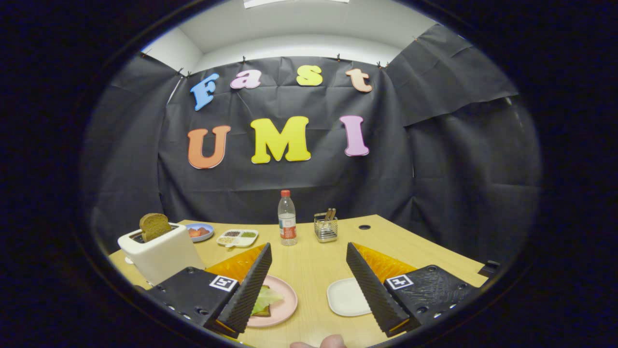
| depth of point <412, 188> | 0.96 metres. |
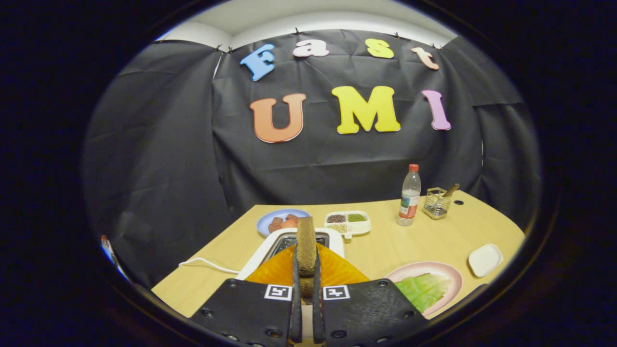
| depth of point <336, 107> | 0.76 metres. |
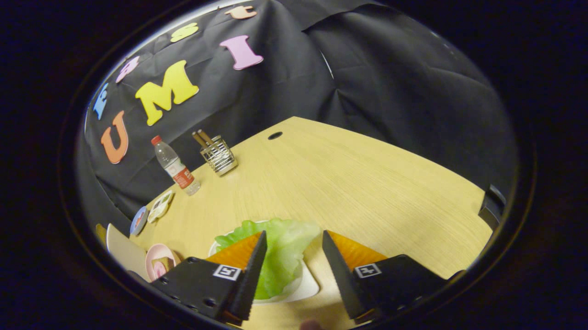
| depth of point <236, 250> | 0.10 metres. |
